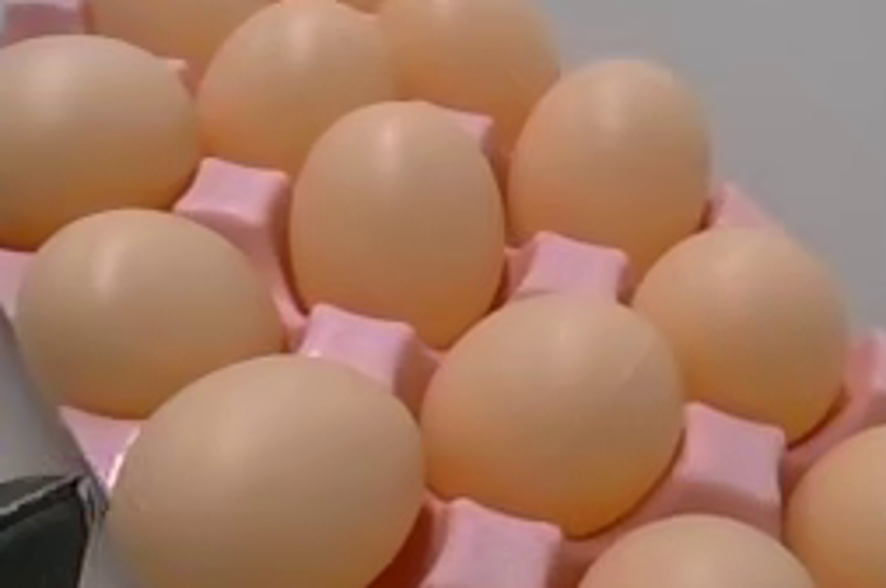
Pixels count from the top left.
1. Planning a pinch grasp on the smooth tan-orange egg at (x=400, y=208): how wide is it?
4.0 cm
